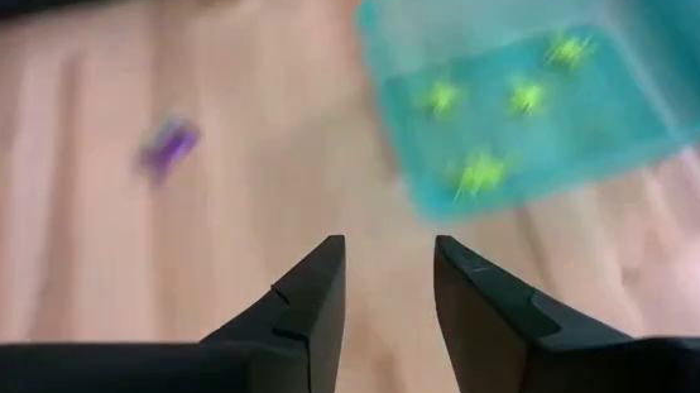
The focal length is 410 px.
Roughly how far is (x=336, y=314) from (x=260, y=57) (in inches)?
9.80

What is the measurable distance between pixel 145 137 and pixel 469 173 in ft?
0.70

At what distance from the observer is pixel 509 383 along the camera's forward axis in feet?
0.22

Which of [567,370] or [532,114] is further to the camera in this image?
[532,114]

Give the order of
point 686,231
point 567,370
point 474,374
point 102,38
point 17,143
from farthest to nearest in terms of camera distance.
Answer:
point 102,38
point 17,143
point 686,231
point 474,374
point 567,370

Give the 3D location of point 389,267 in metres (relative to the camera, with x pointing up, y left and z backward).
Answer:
(-0.040, -0.023, -0.232)

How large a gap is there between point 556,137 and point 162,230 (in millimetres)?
249

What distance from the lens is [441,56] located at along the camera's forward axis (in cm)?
27.6

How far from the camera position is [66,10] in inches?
12.81

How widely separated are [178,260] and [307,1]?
20.7 cm

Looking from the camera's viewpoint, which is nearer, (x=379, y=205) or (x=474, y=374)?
(x=474, y=374)

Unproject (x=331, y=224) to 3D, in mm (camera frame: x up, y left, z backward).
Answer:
(-16, 11, -244)

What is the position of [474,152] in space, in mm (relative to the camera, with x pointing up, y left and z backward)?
(27, -77, -250)

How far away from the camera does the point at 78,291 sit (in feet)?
0.80

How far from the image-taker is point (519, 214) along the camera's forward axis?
0.23 m

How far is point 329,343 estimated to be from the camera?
75mm

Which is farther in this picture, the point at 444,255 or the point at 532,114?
the point at 532,114

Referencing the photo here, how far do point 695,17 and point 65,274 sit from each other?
0.39 m

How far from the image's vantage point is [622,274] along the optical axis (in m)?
0.22

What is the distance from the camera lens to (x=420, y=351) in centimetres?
21.5

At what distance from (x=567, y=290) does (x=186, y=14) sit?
1.059 ft

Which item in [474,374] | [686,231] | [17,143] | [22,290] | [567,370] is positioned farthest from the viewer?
[17,143]

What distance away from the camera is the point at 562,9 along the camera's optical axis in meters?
0.27
